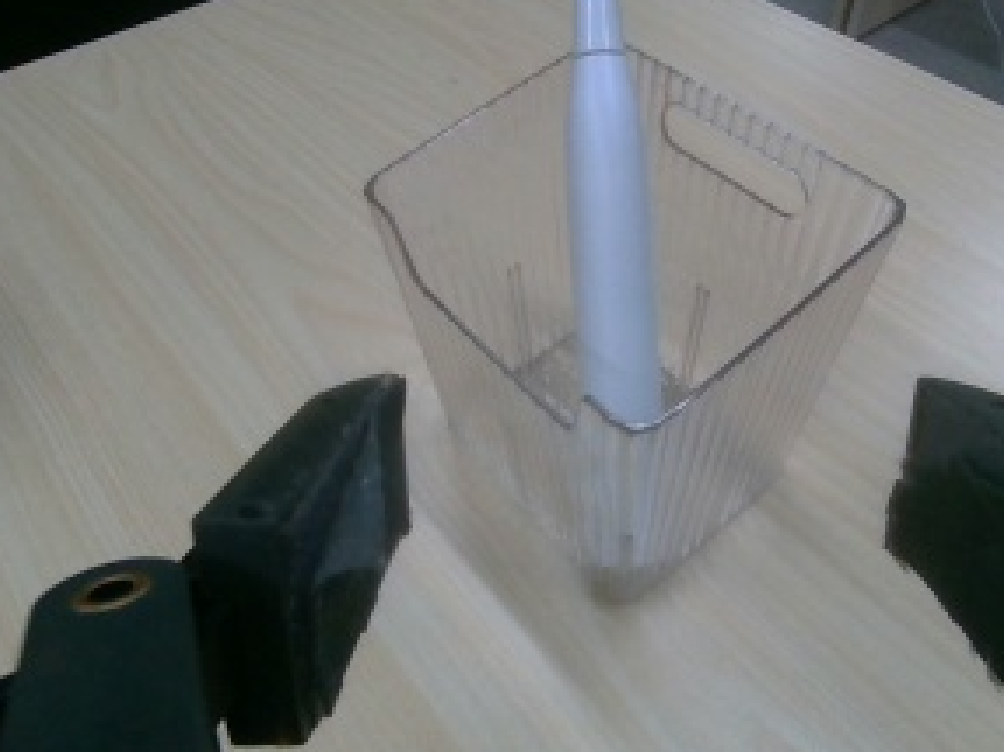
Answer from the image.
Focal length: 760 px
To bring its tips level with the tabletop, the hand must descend 140 mm.
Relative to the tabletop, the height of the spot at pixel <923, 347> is 0 mm.
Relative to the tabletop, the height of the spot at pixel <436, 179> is 97 mm.
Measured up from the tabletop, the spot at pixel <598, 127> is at 111 mm.
